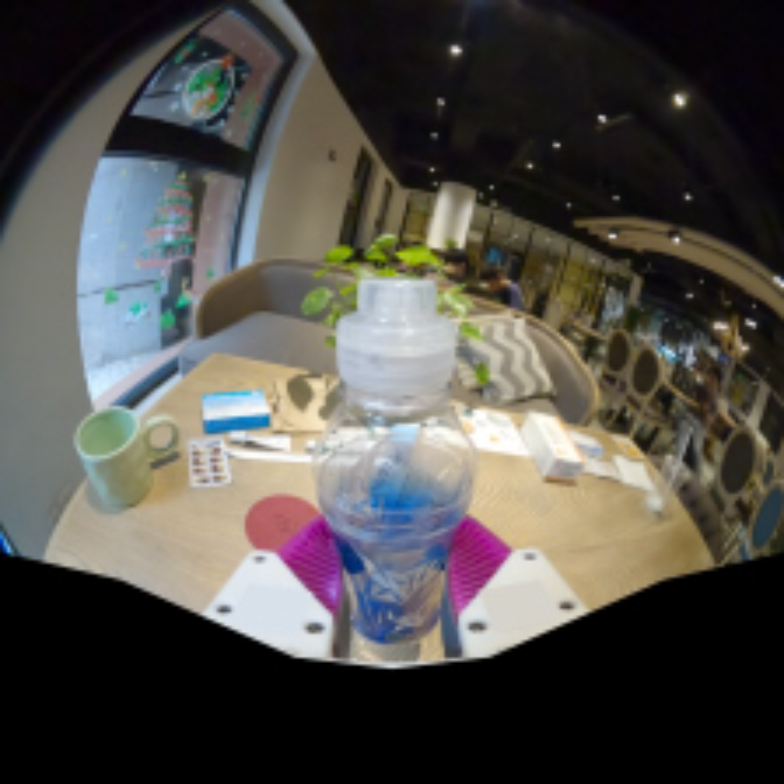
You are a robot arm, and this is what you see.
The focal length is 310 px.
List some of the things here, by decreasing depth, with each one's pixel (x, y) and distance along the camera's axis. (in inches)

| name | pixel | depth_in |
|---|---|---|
| chair | [617, 348] | 100.7 |
| chair | [645, 379] | 84.1 |
| grey sofa | [253, 313] | 54.8 |
| zigzag patterned pillow | [509, 351] | 51.9 |
| white box | [547, 439] | 19.5 |
| blue box | [222, 411] | 15.6 |
| pill blister pack | [208, 463] | 13.1 |
| red round coaster | [271, 523] | 11.4 |

